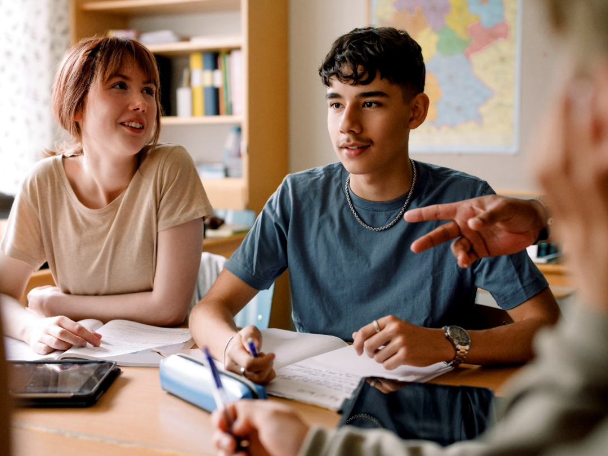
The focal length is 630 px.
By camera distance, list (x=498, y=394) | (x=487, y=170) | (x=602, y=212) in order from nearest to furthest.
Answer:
1. (x=602, y=212)
2. (x=498, y=394)
3. (x=487, y=170)

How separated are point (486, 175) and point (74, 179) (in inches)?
84.9

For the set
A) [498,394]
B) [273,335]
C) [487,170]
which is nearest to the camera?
[498,394]

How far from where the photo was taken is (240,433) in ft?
2.41

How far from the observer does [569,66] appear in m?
0.38

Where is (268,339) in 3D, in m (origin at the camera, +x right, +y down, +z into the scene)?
(-0.07, 0.24, 1.34)

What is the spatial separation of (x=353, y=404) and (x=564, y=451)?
61cm

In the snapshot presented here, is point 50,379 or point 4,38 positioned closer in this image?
point 50,379

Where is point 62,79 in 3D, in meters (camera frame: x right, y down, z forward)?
(-0.67, -0.41, 1.76)

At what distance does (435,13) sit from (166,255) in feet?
7.31

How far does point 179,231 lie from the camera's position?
1.69m

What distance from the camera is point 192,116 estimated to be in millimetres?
3549

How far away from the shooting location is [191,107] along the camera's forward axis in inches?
140

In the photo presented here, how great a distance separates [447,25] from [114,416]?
2818mm

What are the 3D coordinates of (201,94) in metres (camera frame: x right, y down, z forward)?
(-0.56, -0.73, 3.49)

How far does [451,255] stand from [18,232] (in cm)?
115

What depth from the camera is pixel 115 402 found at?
1.01 m

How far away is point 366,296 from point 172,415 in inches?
27.3

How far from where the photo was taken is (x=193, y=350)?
1305 mm

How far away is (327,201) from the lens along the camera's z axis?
1.63m

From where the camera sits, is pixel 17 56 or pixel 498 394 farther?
pixel 17 56

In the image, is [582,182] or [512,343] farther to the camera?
[512,343]

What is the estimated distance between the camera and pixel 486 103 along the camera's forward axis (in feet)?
10.5
